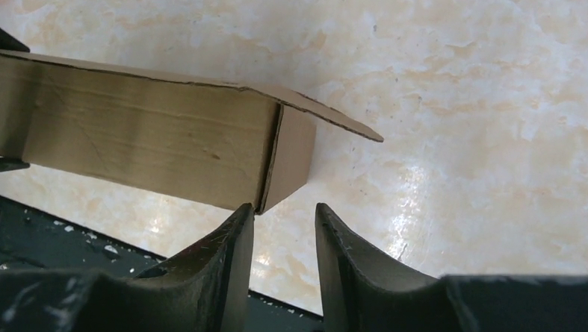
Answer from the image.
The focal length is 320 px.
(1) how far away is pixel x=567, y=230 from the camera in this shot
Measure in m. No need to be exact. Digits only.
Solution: 0.31
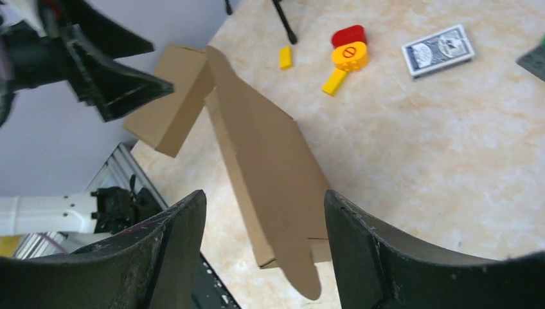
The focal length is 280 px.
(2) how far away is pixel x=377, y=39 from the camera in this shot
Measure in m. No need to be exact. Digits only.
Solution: 0.52
